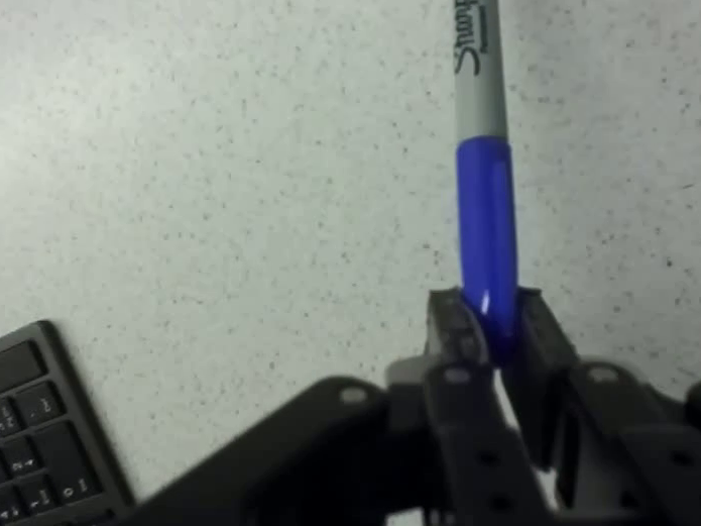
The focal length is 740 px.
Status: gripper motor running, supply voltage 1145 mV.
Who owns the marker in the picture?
I can't tell who owns the marker from a photo.
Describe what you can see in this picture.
A dark gripper is holding a Sharpie marker by its blue end above a pale speckled surface, with part of a dark keyboard in the lower left corner.
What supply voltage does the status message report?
The reported supply voltage is 1145 mV.
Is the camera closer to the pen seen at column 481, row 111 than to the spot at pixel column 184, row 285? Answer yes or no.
yes
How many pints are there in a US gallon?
Eight pints
